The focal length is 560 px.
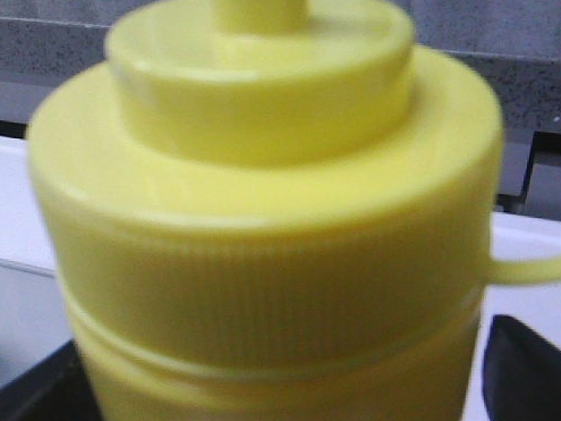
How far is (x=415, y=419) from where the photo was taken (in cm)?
8.2

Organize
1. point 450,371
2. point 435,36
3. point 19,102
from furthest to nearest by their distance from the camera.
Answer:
point 19,102
point 435,36
point 450,371

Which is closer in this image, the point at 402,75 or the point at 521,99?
the point at 402,75

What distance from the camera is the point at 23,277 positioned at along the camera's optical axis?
0.814 feet

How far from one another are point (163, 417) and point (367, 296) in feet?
0.097

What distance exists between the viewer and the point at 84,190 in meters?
0.059

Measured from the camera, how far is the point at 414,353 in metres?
0.074

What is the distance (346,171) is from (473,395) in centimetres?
19.8

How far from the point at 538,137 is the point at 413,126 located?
27.5cm

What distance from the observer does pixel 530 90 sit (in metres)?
0.284

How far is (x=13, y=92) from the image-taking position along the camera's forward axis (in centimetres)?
43.1

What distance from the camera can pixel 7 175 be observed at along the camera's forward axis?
1.343 ft

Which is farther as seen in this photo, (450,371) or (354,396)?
(450,371)

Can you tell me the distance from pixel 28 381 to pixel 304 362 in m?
0.051

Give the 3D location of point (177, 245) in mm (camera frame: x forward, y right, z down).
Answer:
(54, -10, 3)

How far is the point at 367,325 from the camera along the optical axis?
63 millimetres

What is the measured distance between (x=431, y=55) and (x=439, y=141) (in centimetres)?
5.4

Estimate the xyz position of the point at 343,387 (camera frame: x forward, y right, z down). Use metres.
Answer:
(0.066, 0.007, 0.021)

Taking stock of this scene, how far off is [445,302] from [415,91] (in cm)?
3.3

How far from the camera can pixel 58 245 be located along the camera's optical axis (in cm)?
6.6

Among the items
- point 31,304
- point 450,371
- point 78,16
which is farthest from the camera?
point 78,16

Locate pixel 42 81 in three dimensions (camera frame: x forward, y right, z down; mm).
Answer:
(415, -172, -94)
